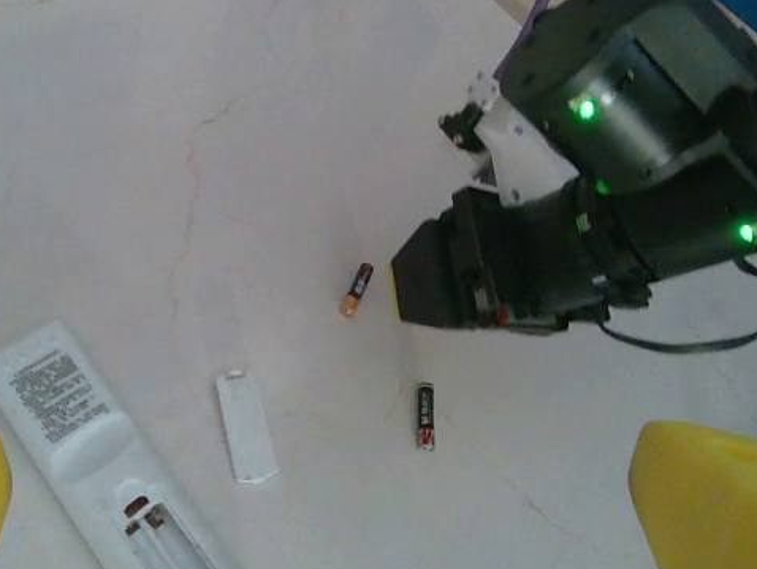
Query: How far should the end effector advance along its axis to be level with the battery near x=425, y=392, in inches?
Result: Approx. 9.7 in.
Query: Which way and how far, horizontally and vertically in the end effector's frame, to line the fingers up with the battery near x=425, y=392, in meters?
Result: Move the gripper 0.072 m right and 0.200 m down.
